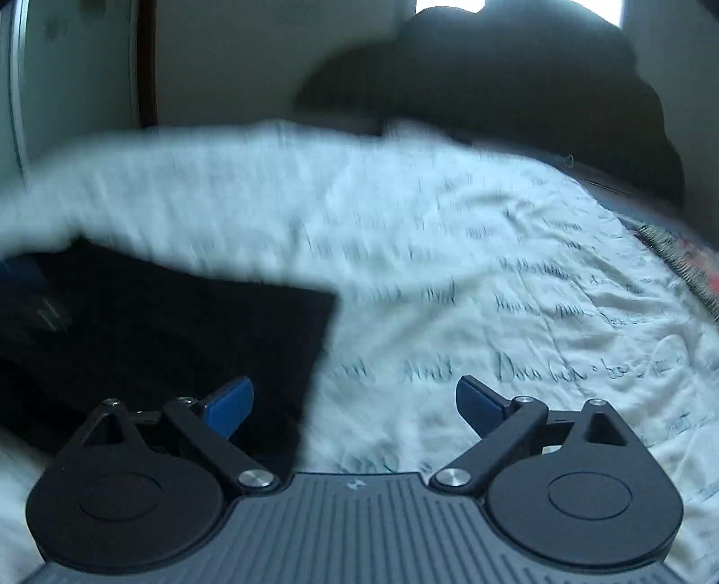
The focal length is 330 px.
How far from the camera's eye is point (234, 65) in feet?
3.725

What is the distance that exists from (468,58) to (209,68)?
1117 mm

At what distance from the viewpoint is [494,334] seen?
0.732ft

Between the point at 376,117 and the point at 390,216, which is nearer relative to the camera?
the point at 390,216

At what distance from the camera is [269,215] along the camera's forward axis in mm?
321

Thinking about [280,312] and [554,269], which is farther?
[554,269]

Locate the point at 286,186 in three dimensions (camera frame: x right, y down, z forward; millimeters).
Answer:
(-83, -136, 386)

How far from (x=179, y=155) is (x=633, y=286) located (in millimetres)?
708

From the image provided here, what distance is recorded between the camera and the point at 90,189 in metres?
0.384

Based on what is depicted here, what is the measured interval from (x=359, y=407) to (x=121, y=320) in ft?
0.583

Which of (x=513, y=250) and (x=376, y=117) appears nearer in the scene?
(x=513, y=250)

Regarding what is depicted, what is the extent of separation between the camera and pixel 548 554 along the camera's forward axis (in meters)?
0.032

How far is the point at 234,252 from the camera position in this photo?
26.6 cm

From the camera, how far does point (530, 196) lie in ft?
1.473

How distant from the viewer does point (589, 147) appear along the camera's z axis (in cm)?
114.1

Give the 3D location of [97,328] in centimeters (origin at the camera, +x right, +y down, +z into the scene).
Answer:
(-18.7, 2.2, 18.9)

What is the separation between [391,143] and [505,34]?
0.992m

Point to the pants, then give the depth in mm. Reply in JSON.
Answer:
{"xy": [180, 342], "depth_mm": 194}
